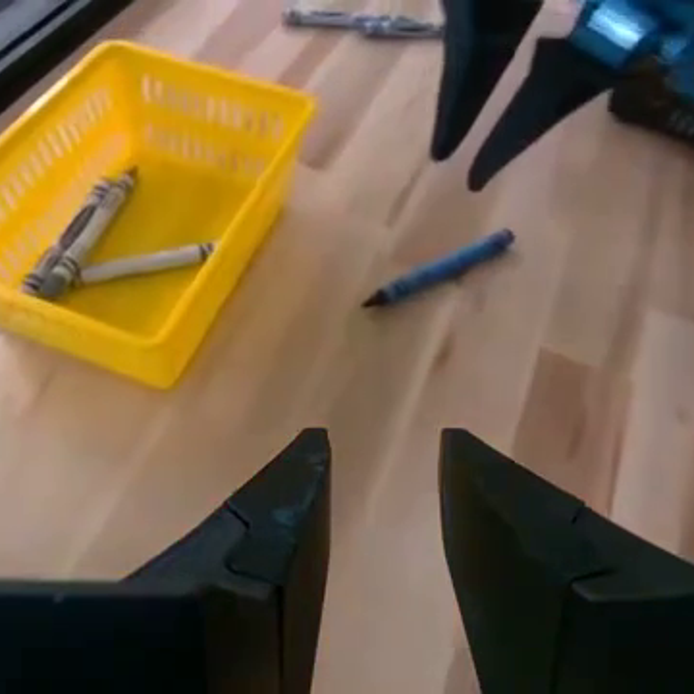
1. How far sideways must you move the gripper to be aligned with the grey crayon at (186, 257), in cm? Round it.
8 cm to the left to line up with the grey crayon at (186, 257).
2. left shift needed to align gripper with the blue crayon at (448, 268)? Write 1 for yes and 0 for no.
0
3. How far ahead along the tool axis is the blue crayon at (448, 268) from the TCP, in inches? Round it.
That'd be 8 in.
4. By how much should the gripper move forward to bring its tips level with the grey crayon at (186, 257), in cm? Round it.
About 19 cm along the axis.
